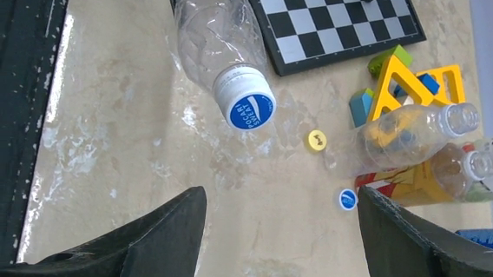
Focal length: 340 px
Prompt: Looking at the image, are the gripper's fingertips to the left or to the right of the cap @ (x=246, y=100)?
a: right
b: left
Response: a: right

Prompt: Up or down in the image: which way must the cap @ (x=246, y=100) move to reach the capped bottle @ (x=213, y=18)?
a: up
b: down
Response: a: up

Prompt: Quick question: if the gripper goes left, does it move toward the capped bottle @ (x=213, y=18)?
a: Yes
b: No
Response: a: Yes

